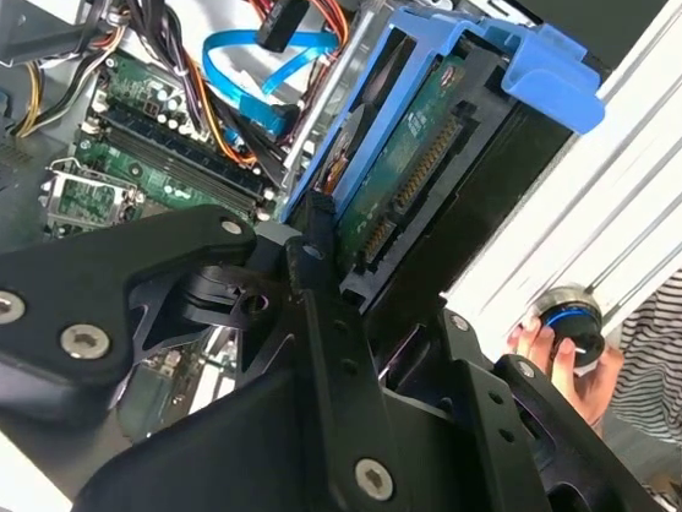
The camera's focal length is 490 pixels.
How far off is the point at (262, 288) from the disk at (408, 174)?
~4.2 cm
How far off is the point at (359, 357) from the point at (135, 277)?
~4.1 cm
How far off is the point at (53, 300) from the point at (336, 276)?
~6.2 cm
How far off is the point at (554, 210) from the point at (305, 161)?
~27.4 cm
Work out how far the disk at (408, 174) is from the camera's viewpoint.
~11.4 cm
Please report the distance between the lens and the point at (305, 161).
~27.0 cm
